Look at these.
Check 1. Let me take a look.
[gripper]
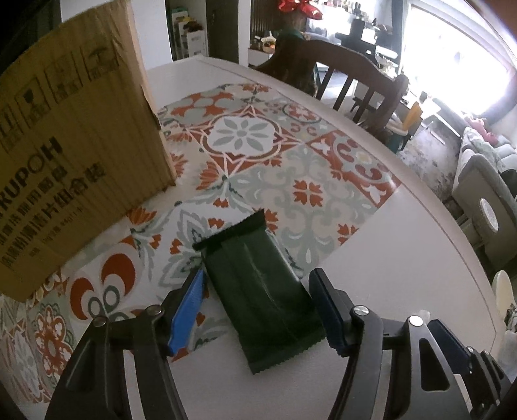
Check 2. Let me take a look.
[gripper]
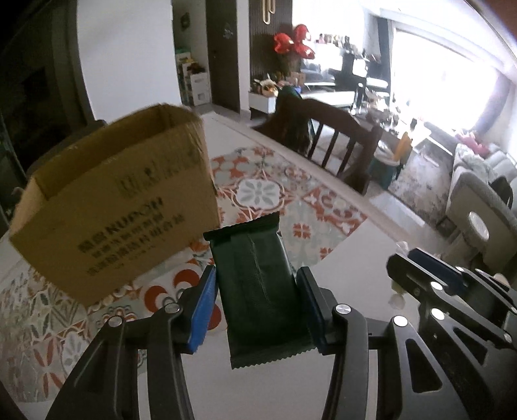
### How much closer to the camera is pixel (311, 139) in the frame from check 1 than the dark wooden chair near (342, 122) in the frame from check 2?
262 mm

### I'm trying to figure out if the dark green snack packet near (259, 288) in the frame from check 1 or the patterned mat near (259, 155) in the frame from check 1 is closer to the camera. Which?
the dark green snack packet

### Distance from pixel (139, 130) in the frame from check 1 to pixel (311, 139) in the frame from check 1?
approx. 166 mm

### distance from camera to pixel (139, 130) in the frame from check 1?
approx. 101 mm

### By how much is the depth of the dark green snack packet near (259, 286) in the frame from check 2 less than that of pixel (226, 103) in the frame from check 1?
130 mm

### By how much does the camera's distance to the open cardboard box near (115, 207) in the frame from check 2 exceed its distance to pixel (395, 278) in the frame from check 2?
approx. 37 mm

